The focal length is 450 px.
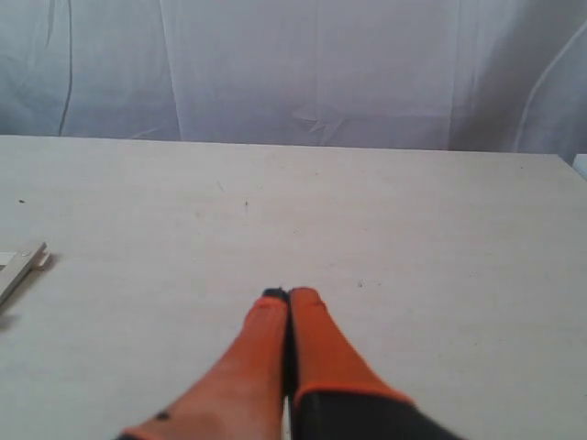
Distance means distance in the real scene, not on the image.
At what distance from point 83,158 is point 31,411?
0.422 m

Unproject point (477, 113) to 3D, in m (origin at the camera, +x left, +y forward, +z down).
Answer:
(-0.320, 0.786, -0.152)

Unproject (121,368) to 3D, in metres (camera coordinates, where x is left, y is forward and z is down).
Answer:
(0.124, 0.333, 0.123)

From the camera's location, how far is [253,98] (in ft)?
2.611

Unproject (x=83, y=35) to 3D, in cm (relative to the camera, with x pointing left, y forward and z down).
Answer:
(34.9, 76.1, -27.6)

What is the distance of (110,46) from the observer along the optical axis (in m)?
0.767

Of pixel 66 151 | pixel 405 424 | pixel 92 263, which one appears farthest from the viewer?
pixel 66 151

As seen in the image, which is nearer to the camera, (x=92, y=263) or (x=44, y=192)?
(x=92, y=263)

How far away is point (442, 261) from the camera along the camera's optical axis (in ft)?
1.471

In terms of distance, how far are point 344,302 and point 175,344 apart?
0.144m

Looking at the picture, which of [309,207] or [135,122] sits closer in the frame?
[309,207]

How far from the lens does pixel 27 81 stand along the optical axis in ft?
2.670

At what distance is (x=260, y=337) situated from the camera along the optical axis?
0.089 meters

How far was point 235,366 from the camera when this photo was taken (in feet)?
0.258

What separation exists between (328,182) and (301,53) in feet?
0.884

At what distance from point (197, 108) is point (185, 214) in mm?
348

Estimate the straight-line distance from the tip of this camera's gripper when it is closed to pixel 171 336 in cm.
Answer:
26.7

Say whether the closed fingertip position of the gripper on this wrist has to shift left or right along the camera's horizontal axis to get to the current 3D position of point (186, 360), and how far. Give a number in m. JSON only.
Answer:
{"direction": "left", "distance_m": 0.078}

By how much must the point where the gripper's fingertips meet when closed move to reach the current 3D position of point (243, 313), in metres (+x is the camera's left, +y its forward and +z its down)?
(0.041, 0.262, 0.064)

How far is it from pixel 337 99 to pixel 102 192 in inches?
16.45

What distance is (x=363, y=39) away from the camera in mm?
729

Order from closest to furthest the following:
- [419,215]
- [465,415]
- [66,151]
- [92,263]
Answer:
[465,415]
[92,263]
[419,215]
[66,151]

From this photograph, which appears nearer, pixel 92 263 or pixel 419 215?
pixel 92 263

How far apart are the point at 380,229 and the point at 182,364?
256 millimetres

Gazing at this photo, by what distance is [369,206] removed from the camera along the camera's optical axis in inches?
21.31

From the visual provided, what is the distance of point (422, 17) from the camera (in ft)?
2.319

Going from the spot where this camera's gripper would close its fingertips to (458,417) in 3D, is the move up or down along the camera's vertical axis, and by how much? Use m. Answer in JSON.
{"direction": "down", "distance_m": 0.112}
